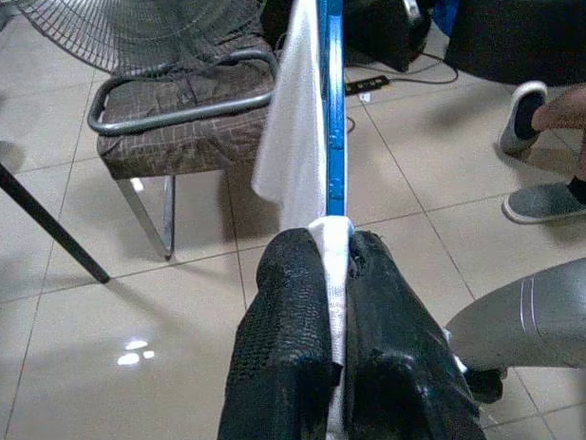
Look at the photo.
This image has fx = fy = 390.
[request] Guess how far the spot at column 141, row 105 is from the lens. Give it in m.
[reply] Approx. 0.828 m
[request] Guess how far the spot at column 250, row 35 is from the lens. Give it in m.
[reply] Approx. 0.976 m
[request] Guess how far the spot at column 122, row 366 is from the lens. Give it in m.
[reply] Approx. 0.888 m
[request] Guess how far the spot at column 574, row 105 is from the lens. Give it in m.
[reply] Approx. 0.886 m
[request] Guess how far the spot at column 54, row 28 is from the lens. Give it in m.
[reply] Approx. 0.676 m
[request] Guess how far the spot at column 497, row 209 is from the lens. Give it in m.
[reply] Approx. 1.155 m
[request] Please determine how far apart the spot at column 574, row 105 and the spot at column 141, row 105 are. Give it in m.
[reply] Approx. 0.984 m
